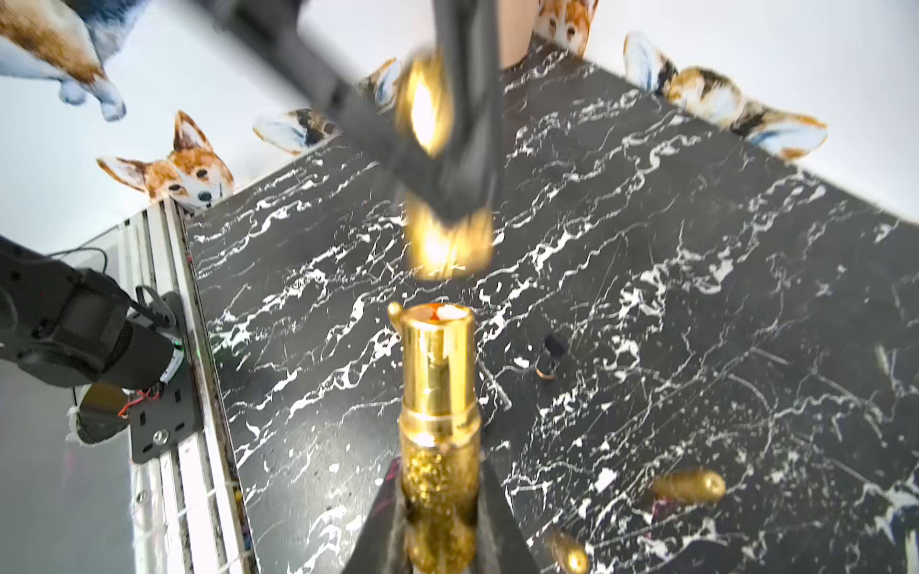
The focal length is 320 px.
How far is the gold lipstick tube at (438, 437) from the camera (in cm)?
7.3
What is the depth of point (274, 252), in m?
0.454
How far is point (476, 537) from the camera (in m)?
0.073
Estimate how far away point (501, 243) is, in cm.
40.1
